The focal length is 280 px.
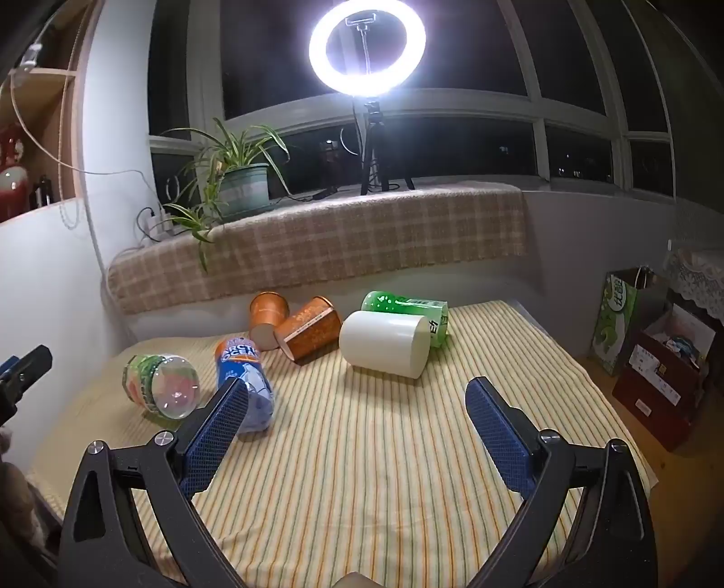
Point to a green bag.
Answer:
(620, 316)

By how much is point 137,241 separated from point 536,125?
1738mm

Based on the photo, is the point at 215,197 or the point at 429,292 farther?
the point at 429,292

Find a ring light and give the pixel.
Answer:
[368,45]

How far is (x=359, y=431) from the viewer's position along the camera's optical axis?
260 mm

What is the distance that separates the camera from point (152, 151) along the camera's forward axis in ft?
2.166

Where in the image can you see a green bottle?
(407, 308)

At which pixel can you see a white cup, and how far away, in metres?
[385,343], 0.304 metres

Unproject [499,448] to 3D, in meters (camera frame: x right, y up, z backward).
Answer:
(0.047, -0.048, -0.073)

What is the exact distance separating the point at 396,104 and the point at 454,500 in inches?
52.00

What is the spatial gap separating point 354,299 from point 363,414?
0.258 m

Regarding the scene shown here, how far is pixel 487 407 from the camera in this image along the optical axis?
0.086m

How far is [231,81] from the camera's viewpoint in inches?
35.99

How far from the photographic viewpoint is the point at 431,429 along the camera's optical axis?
9.79 inches

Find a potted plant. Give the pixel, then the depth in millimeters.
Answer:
(235, 180), 530 millimeters

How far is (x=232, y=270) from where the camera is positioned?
487 millimetres

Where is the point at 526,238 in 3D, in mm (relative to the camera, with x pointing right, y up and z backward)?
(332, 123, -461)

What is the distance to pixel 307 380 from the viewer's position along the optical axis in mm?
348

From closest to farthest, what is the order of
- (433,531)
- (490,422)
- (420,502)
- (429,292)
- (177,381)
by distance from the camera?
(490,422)
(433,531)
(420,502)
(177,381)
(429,292)

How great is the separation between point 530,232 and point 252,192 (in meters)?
0.592

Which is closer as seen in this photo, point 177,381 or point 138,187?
point 177,381

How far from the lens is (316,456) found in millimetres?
237

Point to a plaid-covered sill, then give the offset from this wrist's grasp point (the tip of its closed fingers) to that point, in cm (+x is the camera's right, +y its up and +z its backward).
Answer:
(316,244), offset (-7.0, 13.4, -33.9)
